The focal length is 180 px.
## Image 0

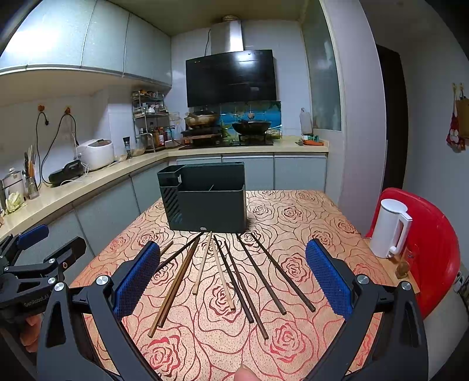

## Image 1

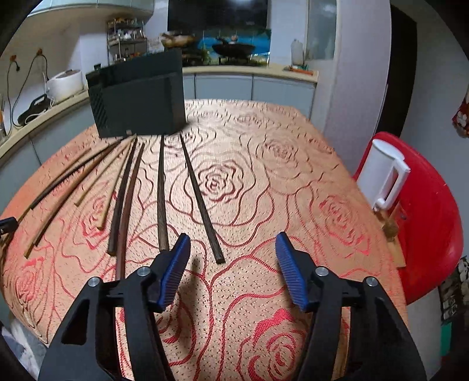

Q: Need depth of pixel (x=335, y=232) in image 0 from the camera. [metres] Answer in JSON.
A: {"answer_m": 0.396}
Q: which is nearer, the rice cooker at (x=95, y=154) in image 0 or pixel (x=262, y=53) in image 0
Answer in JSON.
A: {"answer": "rice cooker at (x=95, y=154) in image 0"}
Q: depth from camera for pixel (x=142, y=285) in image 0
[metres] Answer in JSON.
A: {"answer_m": 0.081}
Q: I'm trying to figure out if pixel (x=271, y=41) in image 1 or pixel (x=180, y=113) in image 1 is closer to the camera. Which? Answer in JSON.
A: {"answer": "pixel (x=180, y=113) in image 1"}
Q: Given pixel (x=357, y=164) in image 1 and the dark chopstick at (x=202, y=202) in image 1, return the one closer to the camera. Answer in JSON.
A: {"answer": "dark chopstick at (x=202, y=202) in image 1"}
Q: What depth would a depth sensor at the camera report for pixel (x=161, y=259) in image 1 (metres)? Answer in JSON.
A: {"answer_m": 0.087}
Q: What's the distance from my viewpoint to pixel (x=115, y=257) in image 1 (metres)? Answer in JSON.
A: {"answer_m": 0.126}
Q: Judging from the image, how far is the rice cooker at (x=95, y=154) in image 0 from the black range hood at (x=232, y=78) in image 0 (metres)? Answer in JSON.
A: {"answer_m": 1.306}
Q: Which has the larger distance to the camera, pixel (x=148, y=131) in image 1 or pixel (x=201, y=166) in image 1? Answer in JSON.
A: {"answer": "pixel (x=148, y=131) in image 1"}
